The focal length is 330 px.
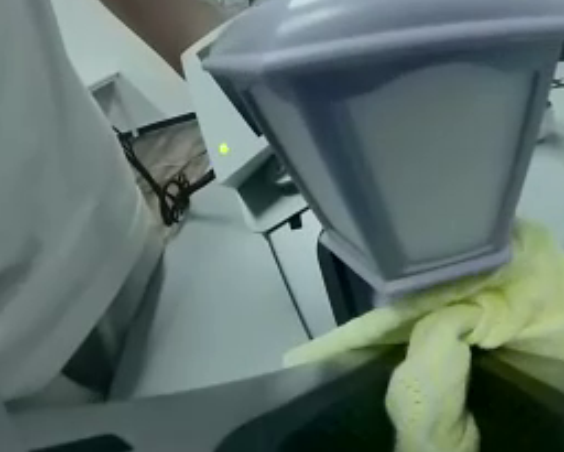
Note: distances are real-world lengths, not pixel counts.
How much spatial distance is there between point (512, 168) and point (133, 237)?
0.950 ft

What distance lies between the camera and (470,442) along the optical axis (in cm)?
8.0

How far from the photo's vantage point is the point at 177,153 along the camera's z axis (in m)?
3.139

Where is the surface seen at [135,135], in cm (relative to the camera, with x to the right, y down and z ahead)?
(-173.1, -97.2, 398.1)

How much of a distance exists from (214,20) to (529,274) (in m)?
0.253

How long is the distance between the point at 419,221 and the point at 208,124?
12.2cm

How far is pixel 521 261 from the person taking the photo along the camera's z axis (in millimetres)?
85

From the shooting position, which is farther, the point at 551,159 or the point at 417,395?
the point at 551,159

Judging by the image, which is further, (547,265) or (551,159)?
(551,159)

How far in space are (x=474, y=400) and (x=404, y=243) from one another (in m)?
0.065

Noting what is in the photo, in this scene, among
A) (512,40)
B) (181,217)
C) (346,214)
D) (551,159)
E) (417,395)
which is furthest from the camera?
(181,217)

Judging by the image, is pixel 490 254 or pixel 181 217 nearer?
pixel 490 254

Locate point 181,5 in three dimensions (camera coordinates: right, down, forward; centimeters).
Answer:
(-8.3, -15.0, 22.4)

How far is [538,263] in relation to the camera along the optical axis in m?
0.083

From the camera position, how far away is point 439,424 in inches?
3.05

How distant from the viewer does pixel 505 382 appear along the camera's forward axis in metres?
0.069

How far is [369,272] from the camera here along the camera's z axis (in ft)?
0.246

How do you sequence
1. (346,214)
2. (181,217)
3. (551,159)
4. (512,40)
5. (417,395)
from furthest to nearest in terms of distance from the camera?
(181,217) → (551,159) → (417,395) → (346,214) → (512,40)

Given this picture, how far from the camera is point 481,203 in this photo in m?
0.052

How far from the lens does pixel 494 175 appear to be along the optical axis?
1.87 inches

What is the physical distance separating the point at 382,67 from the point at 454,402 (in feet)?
0.284

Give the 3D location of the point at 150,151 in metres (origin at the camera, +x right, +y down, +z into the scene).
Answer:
(-1.325, -0.699, 3.463)

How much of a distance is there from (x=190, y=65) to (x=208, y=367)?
0.172 meters
